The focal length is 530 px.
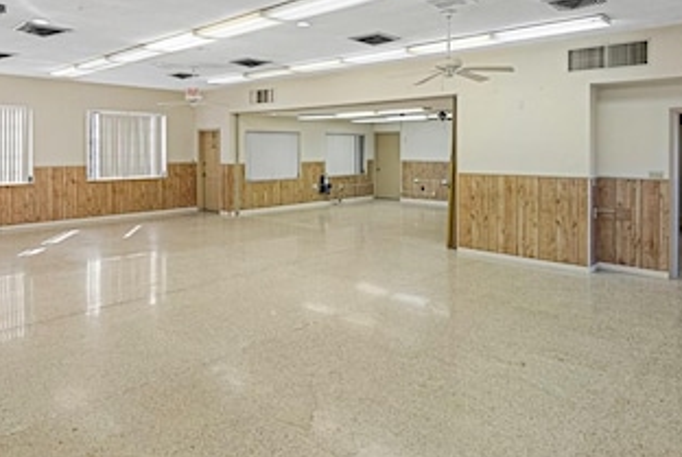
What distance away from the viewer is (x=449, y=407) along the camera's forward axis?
3.16 m

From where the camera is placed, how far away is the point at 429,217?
37.0ft

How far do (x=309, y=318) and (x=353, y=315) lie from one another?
1.28 feet

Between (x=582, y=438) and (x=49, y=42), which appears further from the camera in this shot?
(x=49, y=42)

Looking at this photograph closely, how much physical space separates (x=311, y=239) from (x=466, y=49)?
152 inches

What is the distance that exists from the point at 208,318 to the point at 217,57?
4150 mm

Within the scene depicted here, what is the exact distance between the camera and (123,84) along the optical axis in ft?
32.7

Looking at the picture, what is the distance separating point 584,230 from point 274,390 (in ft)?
15.3

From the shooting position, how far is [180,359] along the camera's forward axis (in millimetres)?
3783

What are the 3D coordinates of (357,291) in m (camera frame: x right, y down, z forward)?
(0.16, 0.61, 5.57)

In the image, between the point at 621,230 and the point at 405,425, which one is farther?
the point at 621,230

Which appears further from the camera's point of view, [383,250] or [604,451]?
[383,250]

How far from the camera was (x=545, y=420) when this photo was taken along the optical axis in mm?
3034

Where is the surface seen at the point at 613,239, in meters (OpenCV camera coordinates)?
(3.34, 0.08, 6.62)

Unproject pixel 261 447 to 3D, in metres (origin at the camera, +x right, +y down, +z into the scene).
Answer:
(-0.40, 1.05, 2.74)

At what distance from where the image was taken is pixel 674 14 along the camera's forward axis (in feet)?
16.2

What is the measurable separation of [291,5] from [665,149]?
4.63 metres

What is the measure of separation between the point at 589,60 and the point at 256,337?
4909 millimetres

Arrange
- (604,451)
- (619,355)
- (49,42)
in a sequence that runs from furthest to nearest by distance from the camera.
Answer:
(49,42), (619,355), (604,451)

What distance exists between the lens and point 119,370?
141 inches

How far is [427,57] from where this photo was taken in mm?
7301

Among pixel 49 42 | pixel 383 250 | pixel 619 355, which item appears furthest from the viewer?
pixel 383 250

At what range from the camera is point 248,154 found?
37.1 feet
